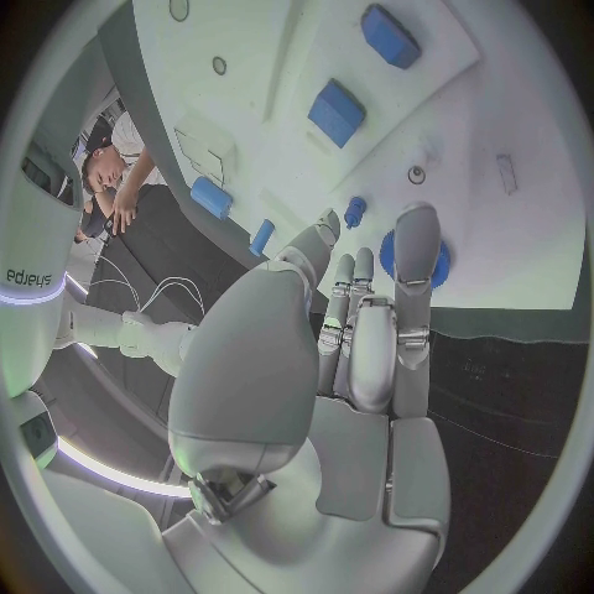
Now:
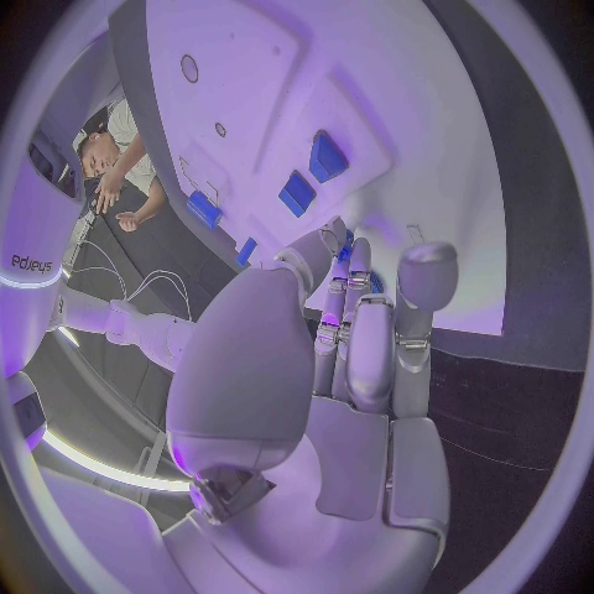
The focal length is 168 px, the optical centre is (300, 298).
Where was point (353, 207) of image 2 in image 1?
[421, 131]
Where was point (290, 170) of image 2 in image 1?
[323, 80]
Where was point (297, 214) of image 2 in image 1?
[341, 140]
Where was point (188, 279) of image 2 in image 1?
[206, 285]
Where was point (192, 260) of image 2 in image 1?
[208, 266]
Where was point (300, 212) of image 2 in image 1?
[346, 133]
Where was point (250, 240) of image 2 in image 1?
[266, 223]
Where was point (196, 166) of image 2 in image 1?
[193, 134]
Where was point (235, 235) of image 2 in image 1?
[248, 225]
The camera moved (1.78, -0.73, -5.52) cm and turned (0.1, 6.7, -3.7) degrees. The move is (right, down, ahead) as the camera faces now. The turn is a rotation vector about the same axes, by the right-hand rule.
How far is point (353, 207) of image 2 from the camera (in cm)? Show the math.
In image 1: (421, 131)
Lens distortion: too large to triangulate
Estimated depth ≈ 11.8 cm
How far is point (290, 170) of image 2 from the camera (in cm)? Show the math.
In image 1: (323, 80)
Lens distortion: too large to triangulate
Estimated depth ≈ 11.5 cm
